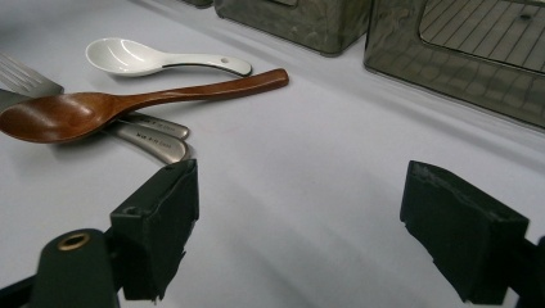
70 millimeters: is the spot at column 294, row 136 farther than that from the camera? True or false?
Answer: True
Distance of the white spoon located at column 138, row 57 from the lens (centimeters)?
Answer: 23 centimeters
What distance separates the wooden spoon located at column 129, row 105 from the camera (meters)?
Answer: 0.18 meters
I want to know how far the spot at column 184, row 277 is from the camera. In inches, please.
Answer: 5 inches
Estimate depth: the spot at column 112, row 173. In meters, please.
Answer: 0.17 meters
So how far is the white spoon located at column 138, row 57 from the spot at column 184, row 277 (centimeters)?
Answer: 19 centimeters
